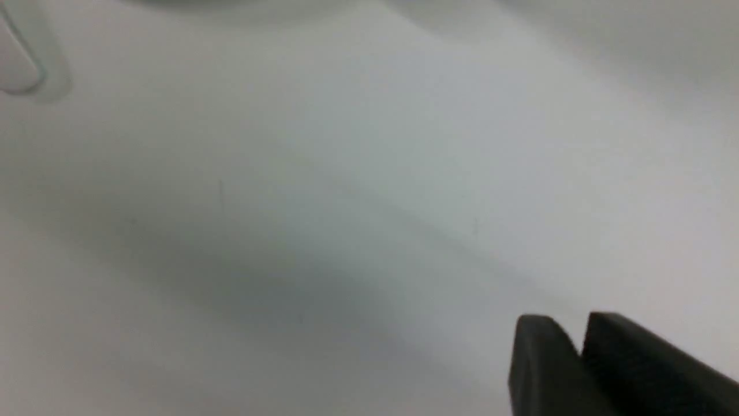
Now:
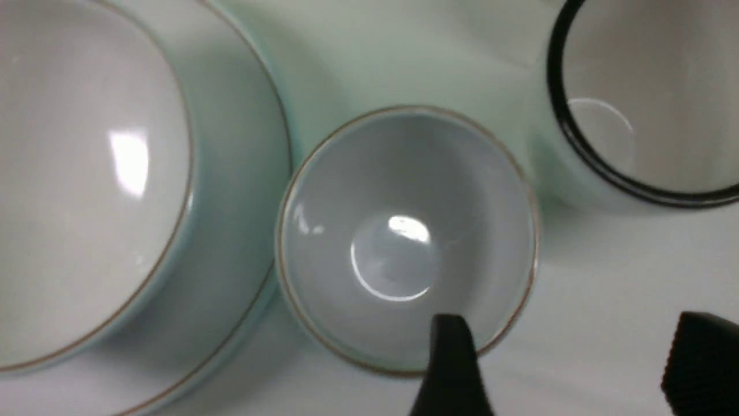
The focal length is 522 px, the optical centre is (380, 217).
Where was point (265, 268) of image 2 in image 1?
out of view
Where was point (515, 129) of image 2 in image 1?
out of view
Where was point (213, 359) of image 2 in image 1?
out of view
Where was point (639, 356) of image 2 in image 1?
[651, 81]
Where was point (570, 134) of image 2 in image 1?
out of view
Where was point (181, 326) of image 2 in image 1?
out of view
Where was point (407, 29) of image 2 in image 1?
out of view
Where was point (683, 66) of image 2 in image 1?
out of view
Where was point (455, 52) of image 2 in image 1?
out of view
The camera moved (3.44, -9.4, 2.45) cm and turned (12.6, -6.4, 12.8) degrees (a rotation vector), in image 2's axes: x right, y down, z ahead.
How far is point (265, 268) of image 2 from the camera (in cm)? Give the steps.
Same point in image 1: out of view, so can't triangulate
Depth ≈ 20.2 cm
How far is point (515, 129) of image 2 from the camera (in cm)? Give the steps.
Same point in image 1: out of view, so can't triangulate
Depth ≈ 22.7 cm
